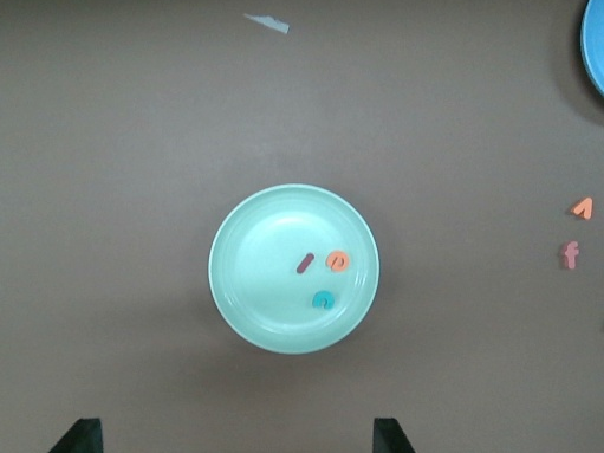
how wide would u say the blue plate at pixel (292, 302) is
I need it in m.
0.197

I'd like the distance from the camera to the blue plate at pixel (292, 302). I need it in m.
0.555

